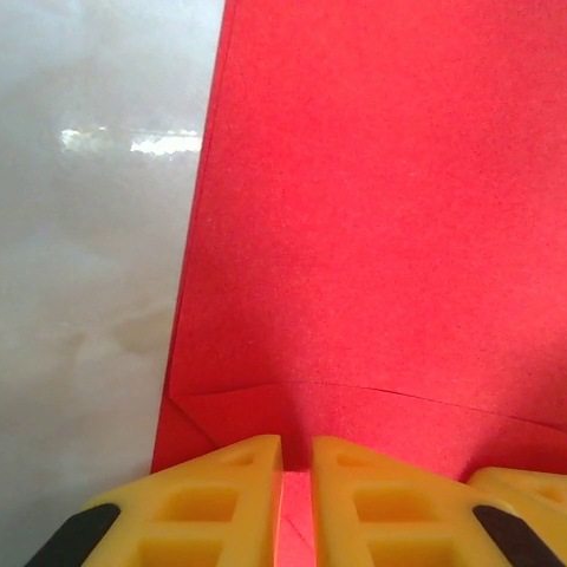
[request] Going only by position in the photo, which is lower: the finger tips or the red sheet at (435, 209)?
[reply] the finger tips
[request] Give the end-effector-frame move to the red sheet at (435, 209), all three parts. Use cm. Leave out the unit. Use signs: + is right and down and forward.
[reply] 2.5, -4.7, 1.4
